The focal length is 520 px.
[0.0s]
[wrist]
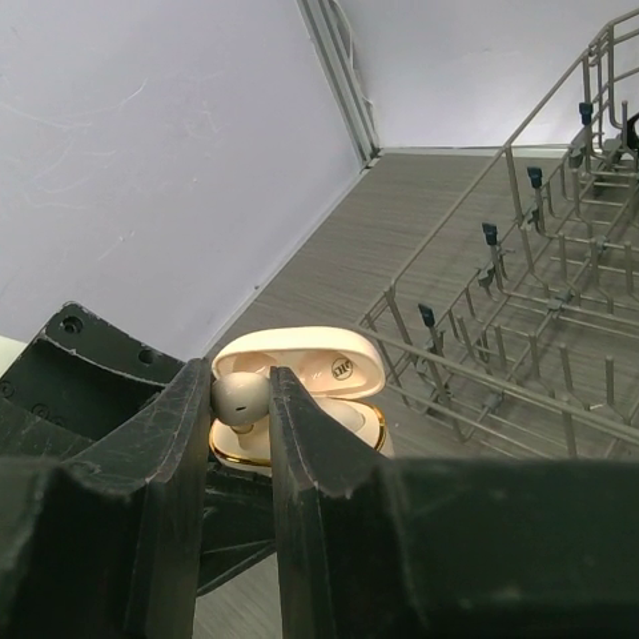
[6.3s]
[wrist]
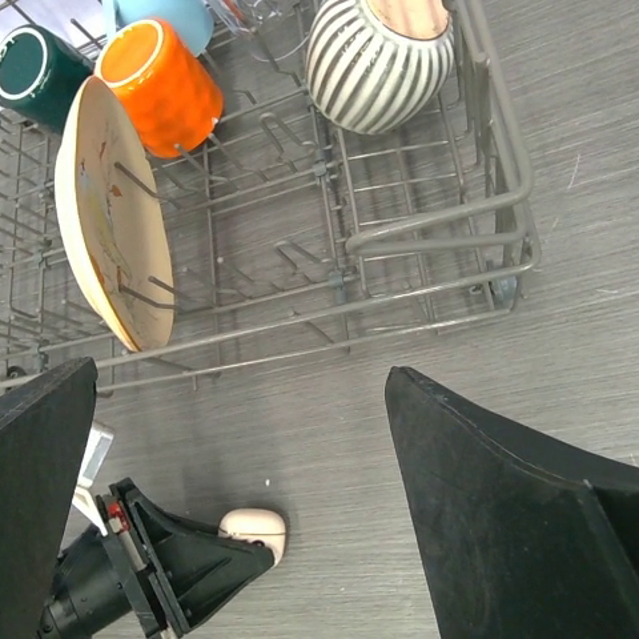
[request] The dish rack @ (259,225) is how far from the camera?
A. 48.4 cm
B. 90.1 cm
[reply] A. 48.4 cm
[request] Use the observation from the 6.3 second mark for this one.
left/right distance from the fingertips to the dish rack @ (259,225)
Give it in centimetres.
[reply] 1.2 cm to the right
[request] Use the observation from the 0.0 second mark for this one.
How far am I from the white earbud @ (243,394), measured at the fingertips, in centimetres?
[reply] 0.6 cm
